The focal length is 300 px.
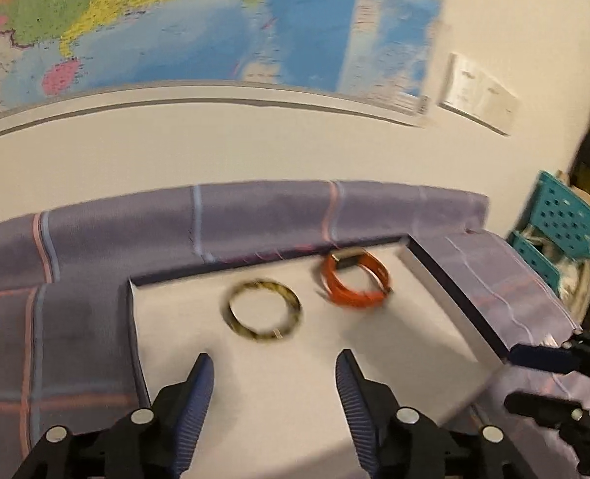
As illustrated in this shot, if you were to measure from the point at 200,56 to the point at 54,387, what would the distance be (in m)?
0.29

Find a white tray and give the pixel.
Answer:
(302,427)

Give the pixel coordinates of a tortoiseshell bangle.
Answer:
(265, 310)

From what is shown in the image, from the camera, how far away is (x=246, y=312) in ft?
0.78

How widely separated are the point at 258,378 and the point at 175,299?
0.09 metres

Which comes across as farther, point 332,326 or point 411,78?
point 411,78

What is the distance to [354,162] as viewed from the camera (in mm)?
382

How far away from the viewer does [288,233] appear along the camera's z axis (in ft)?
1.19

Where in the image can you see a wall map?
[174,19]

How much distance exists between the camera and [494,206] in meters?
0.63

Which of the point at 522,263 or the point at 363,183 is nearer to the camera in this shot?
the point at 363,183

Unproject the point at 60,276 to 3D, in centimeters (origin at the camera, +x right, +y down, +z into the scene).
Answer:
(-24.6, 3.0, 24.5)

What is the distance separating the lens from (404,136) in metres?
0.39

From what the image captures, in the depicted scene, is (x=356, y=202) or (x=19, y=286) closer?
(x=19, y=286)

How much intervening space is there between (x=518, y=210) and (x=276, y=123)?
0.80 m

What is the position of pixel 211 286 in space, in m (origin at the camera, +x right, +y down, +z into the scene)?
(-0.069, 0.039, 0.242)

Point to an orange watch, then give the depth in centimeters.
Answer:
(354,278), 29.8 centimeters

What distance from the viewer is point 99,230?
0.25 meters

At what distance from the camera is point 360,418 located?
3.03 inches

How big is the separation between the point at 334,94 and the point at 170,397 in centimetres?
32.6

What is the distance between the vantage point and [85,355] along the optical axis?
0.554 feet
